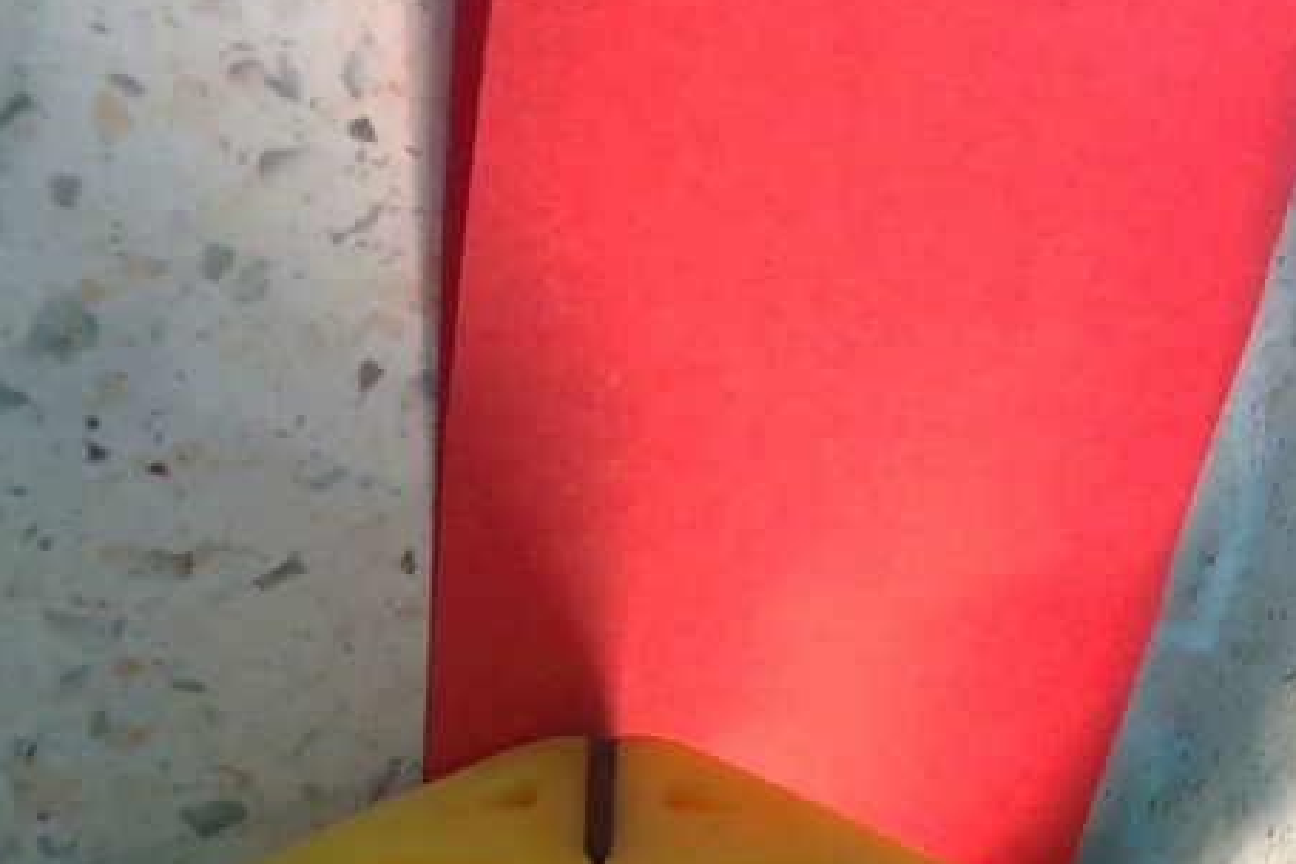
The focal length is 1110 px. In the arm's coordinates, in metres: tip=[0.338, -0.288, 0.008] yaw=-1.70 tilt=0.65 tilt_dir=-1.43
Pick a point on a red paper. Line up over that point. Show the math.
Red paper: pixel (882, 129)
Going straight down, the gripper lands at: (587, 787)
Error right in the image: about 0.025 m
Error up in the image: about 0.054 m
Image right, in the arm's axes = (cos(yaw), sin(yaw)) = (cos(-1.70), sin(-1.70)) = (-0.129, -0.992)
Image up, in the arm's axes = (-sin(yaw), cos(yaw)) = (0.992, -0.129)
Move = error right * image right + error up * image up = 0.025 * (-0.129, -0.992) + 0.054 * (0.992, -0.129) = (0.050, -0.032) m
New position = tip + move = (0.338, -0.288) + (0.050, -0.032) = (0.388, -0.320) m
Distance to move = sqrt(0.050^2 + (-0.032)^2) = 0.059 m
Already lined up (within 0.02 m)? 0.059 >= 0.02, so no
